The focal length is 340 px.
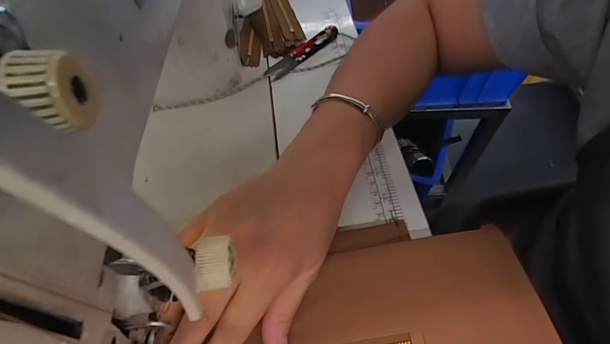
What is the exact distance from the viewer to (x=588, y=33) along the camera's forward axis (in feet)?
0.757

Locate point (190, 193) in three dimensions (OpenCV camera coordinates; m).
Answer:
(-0.101, 0.019, 0.304)

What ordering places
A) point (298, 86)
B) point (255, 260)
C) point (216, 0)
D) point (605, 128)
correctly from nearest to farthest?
point (255, 260), point (605, 128), point (216, 0), point (298, 86)

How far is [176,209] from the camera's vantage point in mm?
294

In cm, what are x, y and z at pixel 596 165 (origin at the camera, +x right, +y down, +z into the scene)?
(21.1, -0.5, 24.7)

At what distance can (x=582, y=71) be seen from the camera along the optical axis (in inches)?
9.71

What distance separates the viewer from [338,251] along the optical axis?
258 millimetres

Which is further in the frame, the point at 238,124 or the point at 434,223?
the point at 434,223

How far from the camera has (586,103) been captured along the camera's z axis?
25.5 cm

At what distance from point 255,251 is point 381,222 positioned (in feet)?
0.399

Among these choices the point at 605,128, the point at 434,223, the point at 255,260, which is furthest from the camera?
the point at 434,223

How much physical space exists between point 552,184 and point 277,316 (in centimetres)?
39.2

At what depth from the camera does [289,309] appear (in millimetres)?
219

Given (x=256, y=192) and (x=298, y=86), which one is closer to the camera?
(x=256, y=192)

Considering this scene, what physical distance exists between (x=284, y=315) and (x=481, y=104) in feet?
2.083

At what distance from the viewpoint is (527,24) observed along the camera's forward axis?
252mm

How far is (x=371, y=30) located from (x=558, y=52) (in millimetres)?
149

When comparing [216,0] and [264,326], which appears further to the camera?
[216,0]

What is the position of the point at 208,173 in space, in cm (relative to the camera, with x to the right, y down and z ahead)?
(-8.9, 0.1, 31.4)

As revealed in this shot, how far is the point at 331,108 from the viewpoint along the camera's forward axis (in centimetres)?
26.0

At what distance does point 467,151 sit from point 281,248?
77.5cm

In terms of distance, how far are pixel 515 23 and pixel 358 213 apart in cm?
18.5

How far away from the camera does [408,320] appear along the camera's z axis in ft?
0.738
